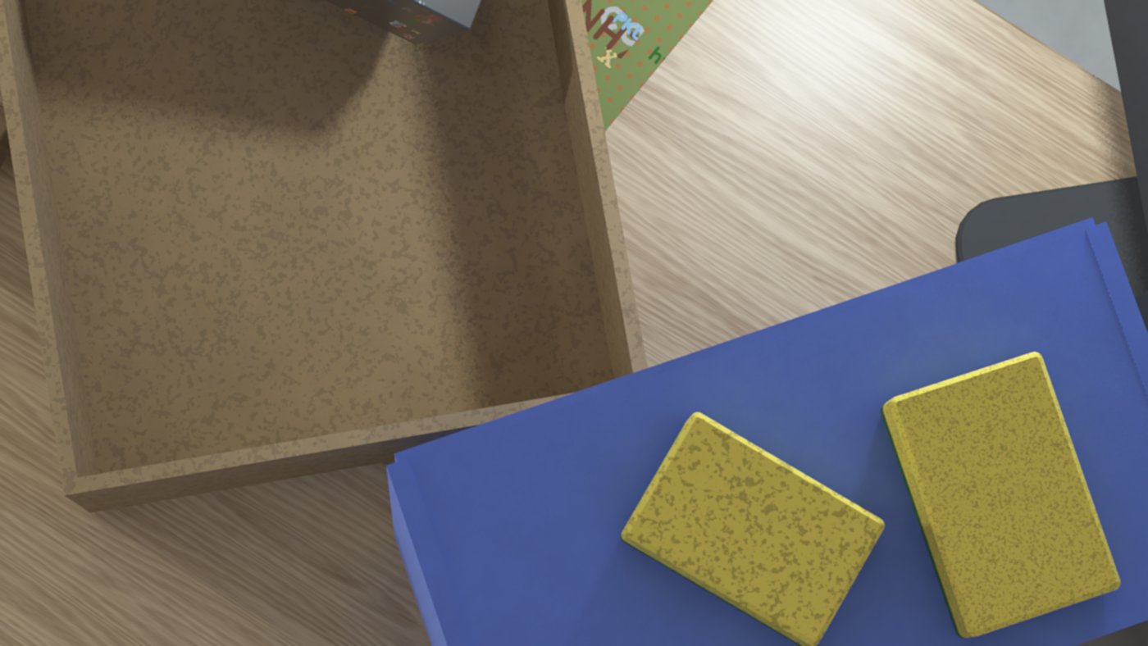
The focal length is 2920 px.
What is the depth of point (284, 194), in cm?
160.8
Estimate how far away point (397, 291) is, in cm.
160.4
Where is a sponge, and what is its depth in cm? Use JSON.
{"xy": [999, 495], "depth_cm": 114.1}
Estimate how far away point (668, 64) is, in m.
1.634
